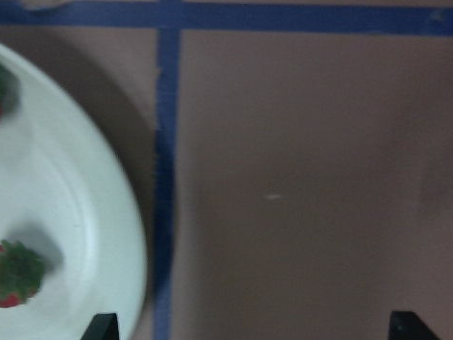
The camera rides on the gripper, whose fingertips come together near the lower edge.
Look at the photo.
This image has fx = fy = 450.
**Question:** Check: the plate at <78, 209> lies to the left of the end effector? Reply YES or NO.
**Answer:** YES

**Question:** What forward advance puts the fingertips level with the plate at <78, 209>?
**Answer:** 50mm

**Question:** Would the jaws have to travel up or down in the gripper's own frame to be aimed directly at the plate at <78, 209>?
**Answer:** up

